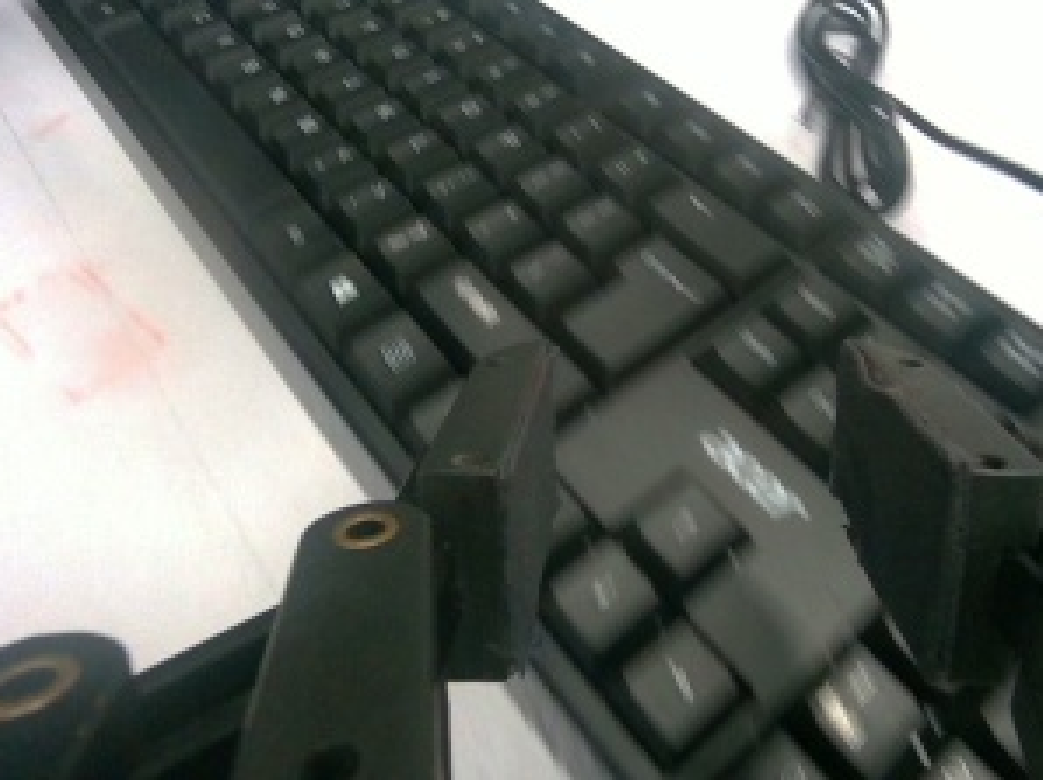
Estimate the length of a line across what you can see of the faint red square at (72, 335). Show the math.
Physical span: about 2.6 cm
Endpoints: (39, 373), (111, 292)
Span in pixels = sqrt((111 - 39)^2 + (373 - 292)^2) = 108 px
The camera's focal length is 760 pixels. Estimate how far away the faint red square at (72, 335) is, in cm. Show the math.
Distance from the camera = focal length * physical span / span in pixels = 760 * 2.6 / 108 = 18.3 cm
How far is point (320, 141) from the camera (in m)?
0.203
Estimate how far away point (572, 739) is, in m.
0.126
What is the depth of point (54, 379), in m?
0.179
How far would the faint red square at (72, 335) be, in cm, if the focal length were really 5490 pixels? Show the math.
Distance from the camera = focal length * physical span / span in pixels = 5490 * 2.6 / 108 = 132.2 cm
